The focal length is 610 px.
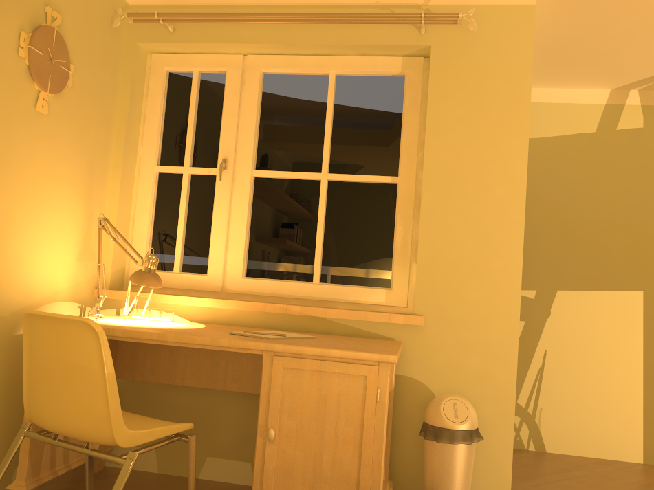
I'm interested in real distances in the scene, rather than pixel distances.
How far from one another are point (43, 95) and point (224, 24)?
3.24 ft

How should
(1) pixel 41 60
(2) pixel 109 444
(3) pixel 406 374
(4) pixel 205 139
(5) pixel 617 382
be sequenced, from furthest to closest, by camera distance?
(5) pixel 617 382, (4) pixel 205 139, (3) pixel 406 374, (1) pixel 41 60, (2) pixel 109 444

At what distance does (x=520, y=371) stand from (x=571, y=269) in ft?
2.46

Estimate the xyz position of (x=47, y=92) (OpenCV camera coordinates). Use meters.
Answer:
(-1.14, -0.62, 2.45)

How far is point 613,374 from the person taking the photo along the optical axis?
155 inches

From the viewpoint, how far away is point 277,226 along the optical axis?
3.05 metres

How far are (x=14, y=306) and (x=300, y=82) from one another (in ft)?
5.54

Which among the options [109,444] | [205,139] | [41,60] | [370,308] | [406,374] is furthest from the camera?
[205,139]

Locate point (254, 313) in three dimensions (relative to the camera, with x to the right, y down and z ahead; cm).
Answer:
(-34, 32, 287)

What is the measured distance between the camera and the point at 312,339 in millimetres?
2456

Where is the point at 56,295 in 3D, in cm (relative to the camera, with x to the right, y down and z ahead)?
(-118, 22, 265)

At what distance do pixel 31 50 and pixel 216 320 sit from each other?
54.8 inches

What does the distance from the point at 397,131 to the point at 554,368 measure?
202 centimetres

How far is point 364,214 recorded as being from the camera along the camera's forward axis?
299 centimetres

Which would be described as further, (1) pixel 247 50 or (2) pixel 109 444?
(1) pixel 247 50

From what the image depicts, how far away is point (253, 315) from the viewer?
2.87m

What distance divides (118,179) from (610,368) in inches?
126

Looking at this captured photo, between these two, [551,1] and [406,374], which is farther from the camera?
[551,1]

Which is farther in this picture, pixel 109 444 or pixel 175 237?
pixel 175 237

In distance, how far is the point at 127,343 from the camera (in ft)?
9.44

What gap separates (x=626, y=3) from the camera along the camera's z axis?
2.94m

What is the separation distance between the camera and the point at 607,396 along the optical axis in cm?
392

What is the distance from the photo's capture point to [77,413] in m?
1.81
